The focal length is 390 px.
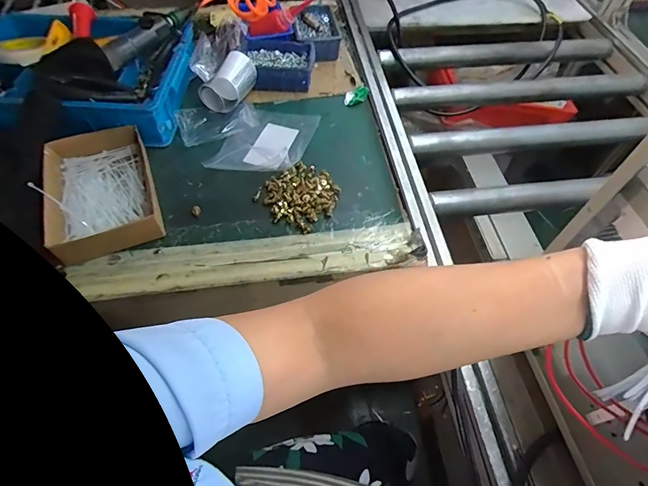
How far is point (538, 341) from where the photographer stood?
10.27 inches

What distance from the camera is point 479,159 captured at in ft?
3.173

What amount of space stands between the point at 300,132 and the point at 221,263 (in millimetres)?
292

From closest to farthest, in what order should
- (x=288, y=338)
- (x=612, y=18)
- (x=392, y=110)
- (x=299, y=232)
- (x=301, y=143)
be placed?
(x=288, y=338) < (x=299, y=232) < (x=301, y=143) < (x=392, y=110) < (x=612, y=18)

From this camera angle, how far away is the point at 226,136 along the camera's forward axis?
69.6cm

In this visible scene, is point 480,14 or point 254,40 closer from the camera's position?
point 254,40

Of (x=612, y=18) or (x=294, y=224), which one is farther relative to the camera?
(x=612, y=18)

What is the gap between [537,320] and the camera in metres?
0.254

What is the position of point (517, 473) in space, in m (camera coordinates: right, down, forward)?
(0.208, 0.248, 0.421)

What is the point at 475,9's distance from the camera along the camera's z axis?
1.020m

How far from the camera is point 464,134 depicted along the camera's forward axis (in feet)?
2.494

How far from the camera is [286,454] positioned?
0.621 meters

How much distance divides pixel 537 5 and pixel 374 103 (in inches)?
24.09

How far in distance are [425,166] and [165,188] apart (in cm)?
91.2

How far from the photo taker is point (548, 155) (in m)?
1.360

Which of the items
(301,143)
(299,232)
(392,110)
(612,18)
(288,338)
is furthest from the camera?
(612,18)

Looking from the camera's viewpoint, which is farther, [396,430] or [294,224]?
[396,430]

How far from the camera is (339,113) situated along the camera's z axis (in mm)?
743

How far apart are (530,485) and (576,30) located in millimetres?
1216

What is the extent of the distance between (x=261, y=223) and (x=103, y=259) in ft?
0.761

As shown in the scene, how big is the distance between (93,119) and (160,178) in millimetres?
138

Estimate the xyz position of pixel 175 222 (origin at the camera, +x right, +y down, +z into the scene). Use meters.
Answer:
(-0.228, -0.031, 0.603)

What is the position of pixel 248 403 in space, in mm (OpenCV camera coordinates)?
(-47, 101, 246)
